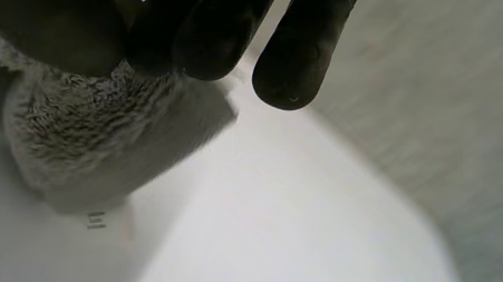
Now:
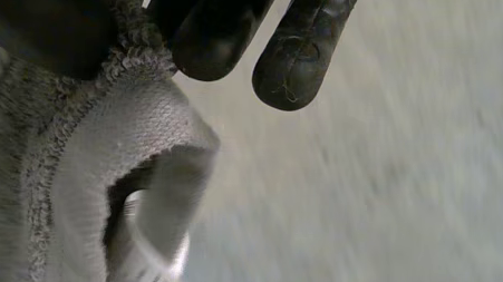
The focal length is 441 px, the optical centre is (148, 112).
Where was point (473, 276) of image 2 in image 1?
out of view
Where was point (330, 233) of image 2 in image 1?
out of view
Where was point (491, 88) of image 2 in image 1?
out of view
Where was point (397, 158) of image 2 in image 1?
out of view
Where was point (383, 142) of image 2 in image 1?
out of view
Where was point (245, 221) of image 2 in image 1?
[501, 206]
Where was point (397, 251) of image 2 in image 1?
out of view
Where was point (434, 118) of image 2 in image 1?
out of view
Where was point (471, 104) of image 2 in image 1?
out of view
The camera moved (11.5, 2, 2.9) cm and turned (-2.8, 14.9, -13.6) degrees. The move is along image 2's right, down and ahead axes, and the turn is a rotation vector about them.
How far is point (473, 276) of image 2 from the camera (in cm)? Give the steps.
Match in image 1: out of view, so can't triangulate
Depth ~ 55.9 cm
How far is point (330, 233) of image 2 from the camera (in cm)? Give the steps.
Match in image 1: out of view, so can't triangulate
Depth ~ 59.0 cm
